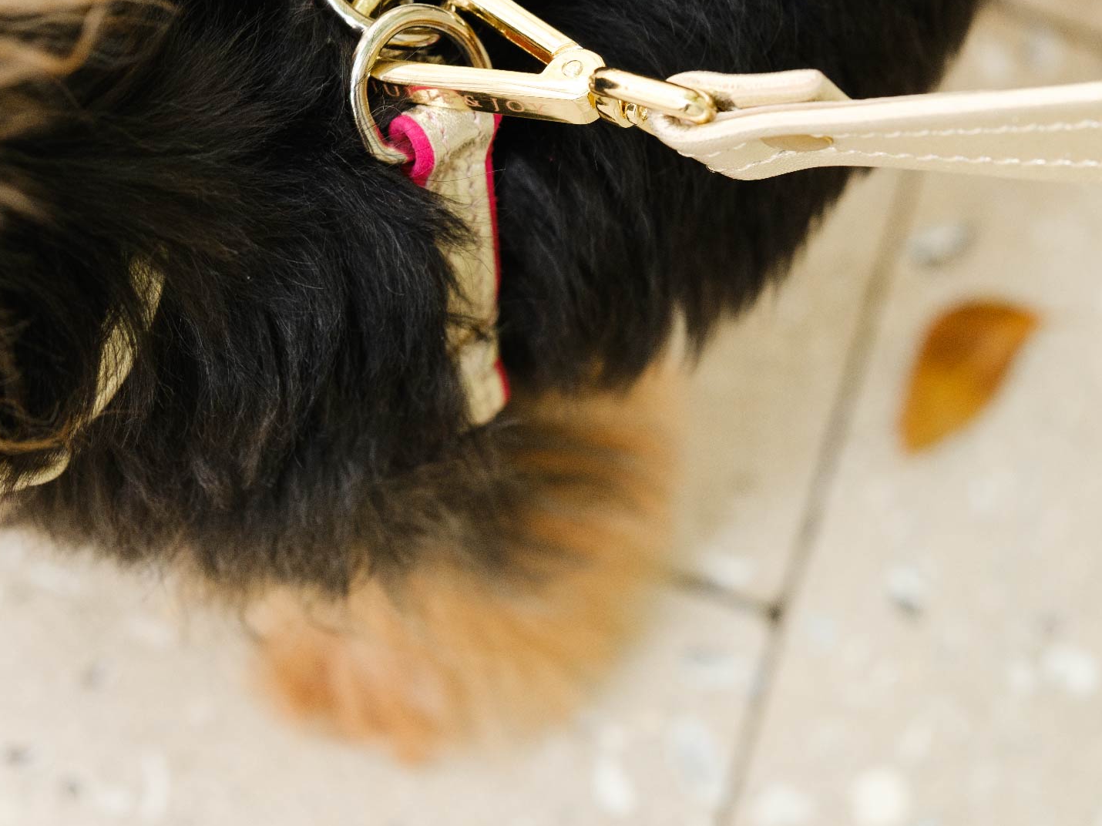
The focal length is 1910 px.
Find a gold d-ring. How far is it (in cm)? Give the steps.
Position in the image: (377, 48)
Edges: (357, 134), (438, 8)
Size in the image = sqrt((438 - 357)**2 + (134 - 8)**2) = 150 px
True size ~ 2.4 cm
Depth = focal length * true size / size in the image = 1910 * 2.4 / 150 = 30.6 cm
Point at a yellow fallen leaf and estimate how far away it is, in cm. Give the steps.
Position in the image: (959, 369)
Edges: (904, 443), (1009, 306)
Size in the image = sqrt((1009 - 904)**2 + (443 - 306)**2) = 173 px
True size ~ 4.5 cm
Depth = focal length * true size / size in the image = 1910 * 4.5 / 173 = 49.7 cm
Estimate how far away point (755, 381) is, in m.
0.50
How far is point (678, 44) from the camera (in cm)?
34.3
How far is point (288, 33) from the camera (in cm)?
31.6
